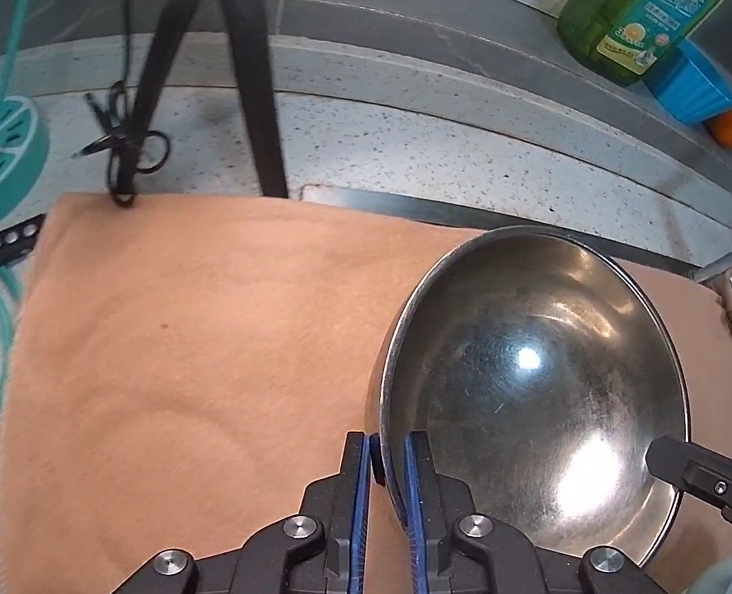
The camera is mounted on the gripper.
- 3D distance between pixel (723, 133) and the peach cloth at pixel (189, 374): 0.584 m
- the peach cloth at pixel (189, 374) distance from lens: 0.183 m
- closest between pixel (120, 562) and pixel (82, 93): pixel (120, 562)
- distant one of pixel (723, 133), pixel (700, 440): pixel (723, 133)
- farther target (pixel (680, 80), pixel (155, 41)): pixel (680, 80)
